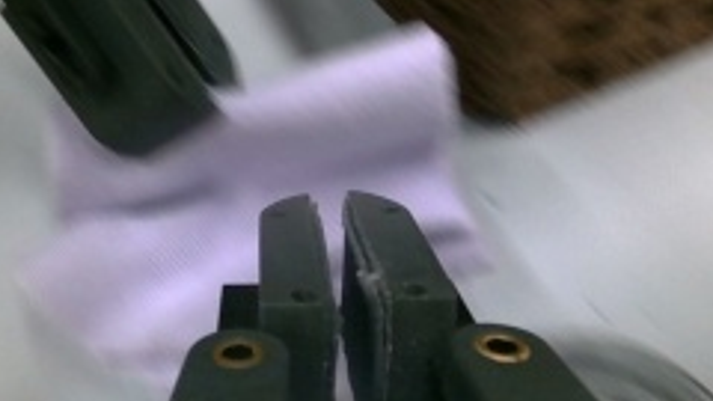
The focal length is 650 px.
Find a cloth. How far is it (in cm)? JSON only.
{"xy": [346, 129], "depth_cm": 13.3}
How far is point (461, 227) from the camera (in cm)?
15.4
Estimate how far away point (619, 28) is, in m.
0.153
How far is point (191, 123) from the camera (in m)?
0.115
